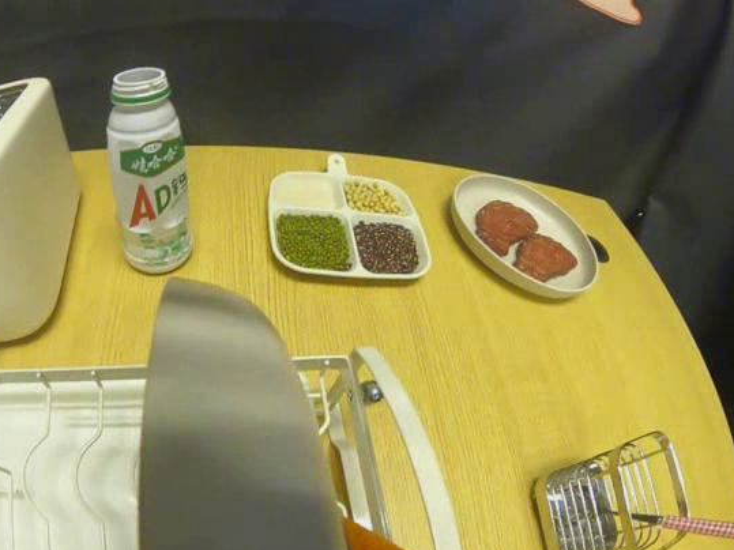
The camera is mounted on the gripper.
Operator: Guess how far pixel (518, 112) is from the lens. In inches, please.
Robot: 28 in
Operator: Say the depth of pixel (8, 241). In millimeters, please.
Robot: 214 mm
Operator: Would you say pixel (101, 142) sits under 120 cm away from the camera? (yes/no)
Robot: Yes
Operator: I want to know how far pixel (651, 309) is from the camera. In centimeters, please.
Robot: 53 cm
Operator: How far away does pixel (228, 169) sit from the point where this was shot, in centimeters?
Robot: 49 cm
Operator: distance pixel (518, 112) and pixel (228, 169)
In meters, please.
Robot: 0.52 m
